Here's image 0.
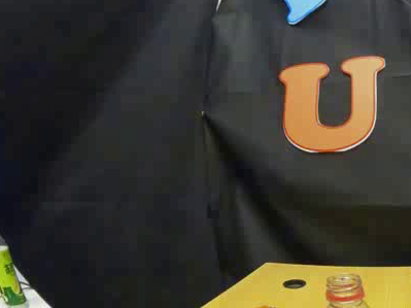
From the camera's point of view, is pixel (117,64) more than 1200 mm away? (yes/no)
No
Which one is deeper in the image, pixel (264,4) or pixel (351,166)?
Pixel (264,4)
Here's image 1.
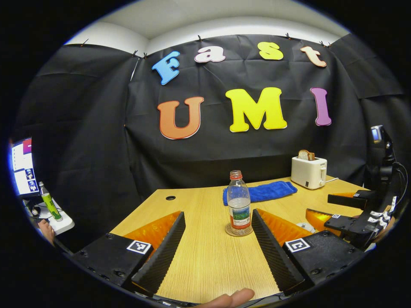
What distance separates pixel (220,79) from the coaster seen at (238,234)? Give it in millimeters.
880 mm
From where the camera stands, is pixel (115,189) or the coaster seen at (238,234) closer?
The coaster seen at (238,234)
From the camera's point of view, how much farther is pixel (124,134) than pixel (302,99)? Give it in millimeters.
166 mm
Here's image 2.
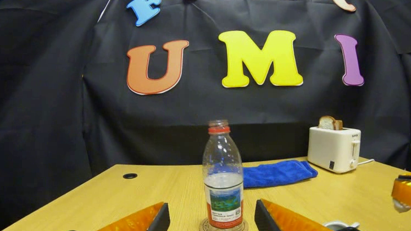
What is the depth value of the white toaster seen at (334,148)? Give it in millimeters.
434 mm
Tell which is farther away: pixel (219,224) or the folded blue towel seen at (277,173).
The folded blue towel seen at (277,173)
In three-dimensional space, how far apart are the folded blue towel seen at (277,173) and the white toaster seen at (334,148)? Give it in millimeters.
216 mm
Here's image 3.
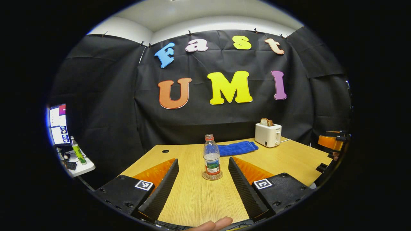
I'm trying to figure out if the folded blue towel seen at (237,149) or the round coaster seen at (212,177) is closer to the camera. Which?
The round coaster
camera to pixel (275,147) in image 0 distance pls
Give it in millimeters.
858 mm
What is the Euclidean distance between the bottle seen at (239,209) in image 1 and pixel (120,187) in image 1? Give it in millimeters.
734 mm
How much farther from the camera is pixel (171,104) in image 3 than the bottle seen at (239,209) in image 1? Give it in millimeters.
458 mm
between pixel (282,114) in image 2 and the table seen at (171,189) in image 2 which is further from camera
Pixel (282,114) in image 2
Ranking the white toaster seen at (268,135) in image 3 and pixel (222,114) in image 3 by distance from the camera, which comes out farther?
Pixel (222,114) in image 3
